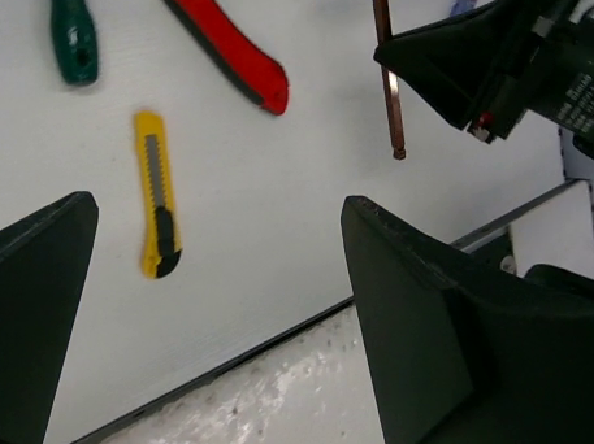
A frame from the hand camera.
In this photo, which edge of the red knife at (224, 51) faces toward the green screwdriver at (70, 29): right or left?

left

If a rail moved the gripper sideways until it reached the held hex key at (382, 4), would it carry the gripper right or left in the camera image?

right

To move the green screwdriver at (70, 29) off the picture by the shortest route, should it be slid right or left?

left

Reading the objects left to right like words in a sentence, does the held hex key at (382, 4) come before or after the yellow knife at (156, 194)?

after

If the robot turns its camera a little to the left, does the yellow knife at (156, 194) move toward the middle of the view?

yes

